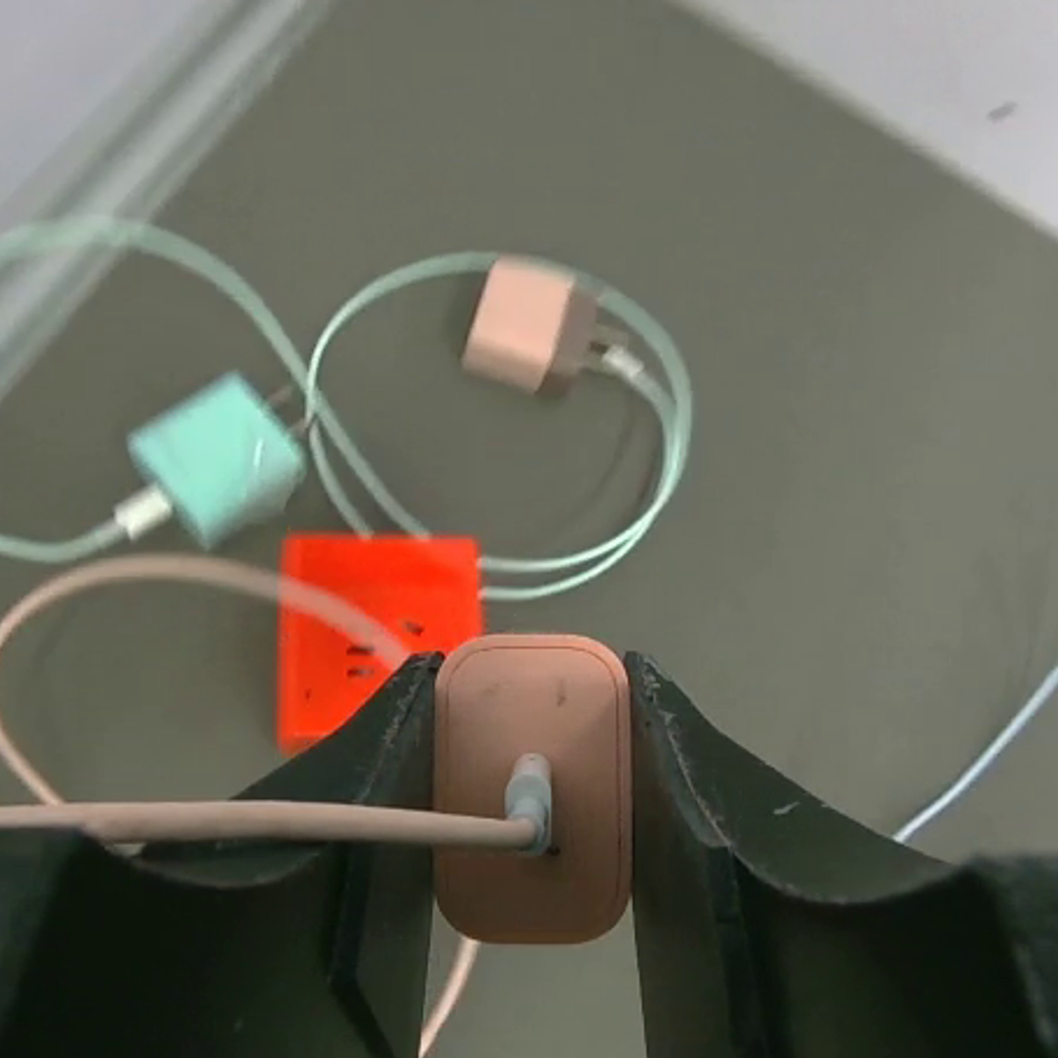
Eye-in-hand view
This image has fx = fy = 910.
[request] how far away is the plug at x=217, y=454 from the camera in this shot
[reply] 298 millimeters
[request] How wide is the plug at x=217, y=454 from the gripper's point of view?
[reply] 50 millimeters
